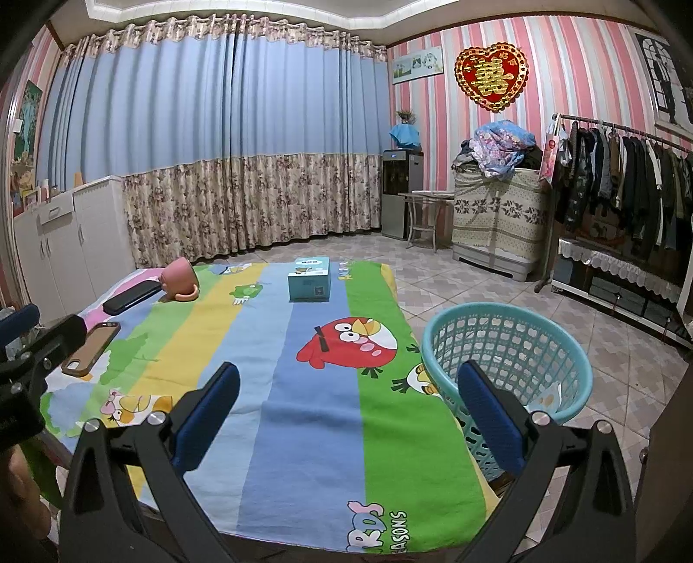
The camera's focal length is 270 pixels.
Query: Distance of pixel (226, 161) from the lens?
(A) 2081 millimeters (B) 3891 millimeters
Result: A
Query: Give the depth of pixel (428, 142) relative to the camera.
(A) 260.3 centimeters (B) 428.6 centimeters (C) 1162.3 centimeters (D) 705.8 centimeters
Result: A
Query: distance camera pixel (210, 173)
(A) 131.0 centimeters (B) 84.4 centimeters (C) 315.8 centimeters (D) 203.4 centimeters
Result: D
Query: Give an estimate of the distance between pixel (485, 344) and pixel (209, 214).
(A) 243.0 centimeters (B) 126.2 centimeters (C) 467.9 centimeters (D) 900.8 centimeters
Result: A
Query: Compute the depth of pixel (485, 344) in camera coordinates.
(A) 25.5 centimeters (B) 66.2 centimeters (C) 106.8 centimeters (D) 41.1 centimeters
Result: D
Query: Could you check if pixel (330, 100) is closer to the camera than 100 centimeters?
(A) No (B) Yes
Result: A
